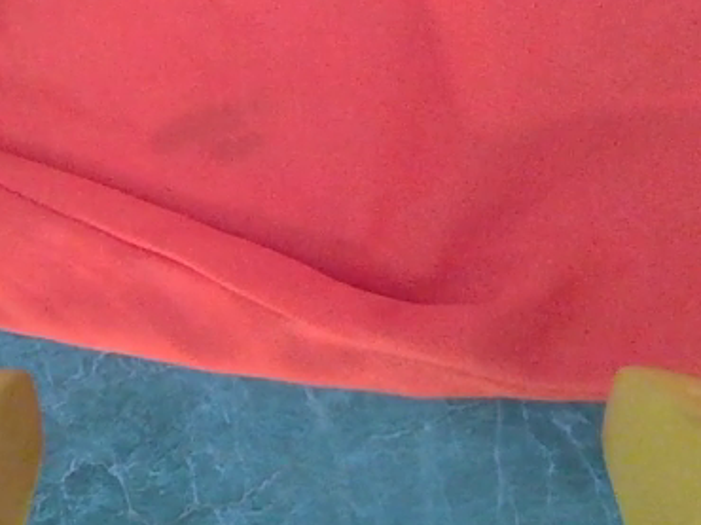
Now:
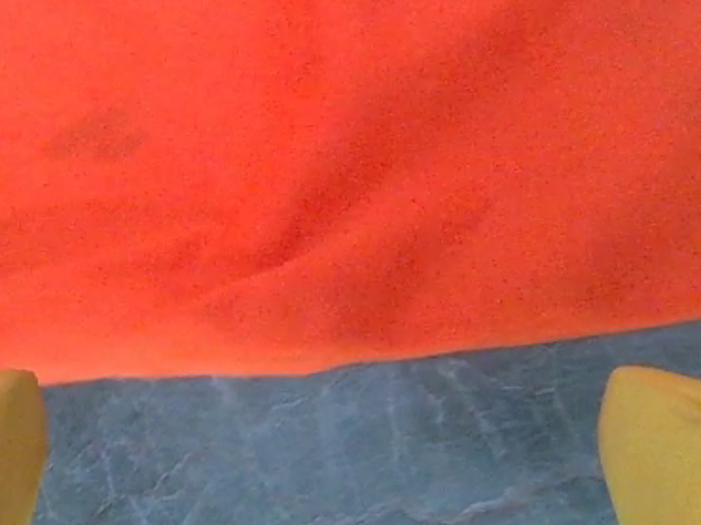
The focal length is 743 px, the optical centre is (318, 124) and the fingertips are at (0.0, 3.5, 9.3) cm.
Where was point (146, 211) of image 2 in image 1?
[261, 218]
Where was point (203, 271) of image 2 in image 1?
[318, 288]
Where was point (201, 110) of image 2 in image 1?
[325, 116]
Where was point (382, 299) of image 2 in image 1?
[509, 332]
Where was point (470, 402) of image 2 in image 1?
[585, 459]
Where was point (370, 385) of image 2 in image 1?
[477, 427]
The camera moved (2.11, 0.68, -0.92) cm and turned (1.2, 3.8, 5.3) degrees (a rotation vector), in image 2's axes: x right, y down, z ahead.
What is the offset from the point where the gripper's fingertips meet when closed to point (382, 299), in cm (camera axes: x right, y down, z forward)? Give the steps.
Same point in image 1: (509, 332)
Lens distortion: small
Corrected for the turn = (509, 332) rotated by (-1.2, -3.8, -5.3) degrees = (477, 329)
Parallax in x = 477 - 382 = 95 px
Pixels from centre = 477 - 318 = 159 px
Depth = (focal length * move right - pixels from centre * move ahead) / parallax = (743 * 2.11 - 159 * (-0.92)) / 95 = (1567.73 - (-146.28)) / 95 = 1714.01 / 95 = 18.0 cm
Right of the camera = (x - centre x) * depth / focal length = (382 - 318) * 18.0 / 743 = 1.6 cm
Down from the camera = (y - centre y) * depth / focal length = (299 - 124) * 18.0 / 743 = 4.2 cm
Offset = (right, down, depth) - fingertips = (1.6, 4.2, 18.0) - (0.0, 3.5, 9.3) = (1.6, 0.7, 8.7) cm
Would closing now pinch that exact spot? no
